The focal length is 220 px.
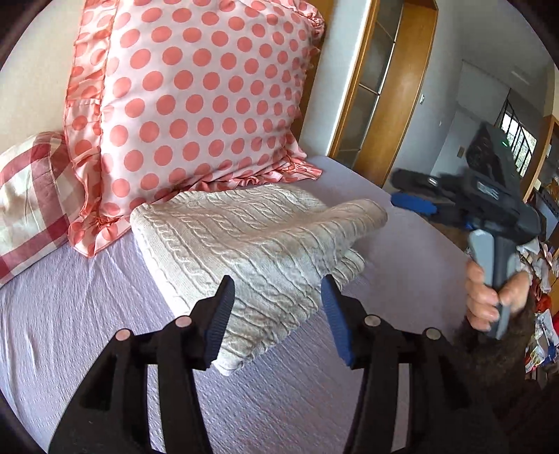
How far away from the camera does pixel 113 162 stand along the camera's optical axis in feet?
0.677

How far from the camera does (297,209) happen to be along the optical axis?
0.908 ft

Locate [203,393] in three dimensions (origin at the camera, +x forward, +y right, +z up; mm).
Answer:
(131, -62, -138)

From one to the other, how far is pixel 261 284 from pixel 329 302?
8.7cm

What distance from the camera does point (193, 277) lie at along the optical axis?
0.535 feet

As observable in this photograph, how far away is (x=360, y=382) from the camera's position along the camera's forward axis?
0.160 metres

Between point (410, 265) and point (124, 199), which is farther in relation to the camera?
point (410, 265)

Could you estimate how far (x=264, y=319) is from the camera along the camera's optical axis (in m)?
0.168

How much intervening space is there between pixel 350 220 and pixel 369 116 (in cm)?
152.8

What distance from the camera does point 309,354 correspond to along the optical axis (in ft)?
0.588

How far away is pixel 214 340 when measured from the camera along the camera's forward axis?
0.077 m

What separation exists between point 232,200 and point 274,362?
0.666ft

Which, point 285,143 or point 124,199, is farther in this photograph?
point 285,143

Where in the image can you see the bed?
[70, 314]

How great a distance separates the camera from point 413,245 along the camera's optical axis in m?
0.366

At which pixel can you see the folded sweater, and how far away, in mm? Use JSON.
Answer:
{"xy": [252, 240], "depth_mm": 195}

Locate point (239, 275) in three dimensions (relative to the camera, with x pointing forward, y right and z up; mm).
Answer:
(170, -32, -39)

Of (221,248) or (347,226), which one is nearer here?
(221,248)

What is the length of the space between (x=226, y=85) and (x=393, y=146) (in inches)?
57.04
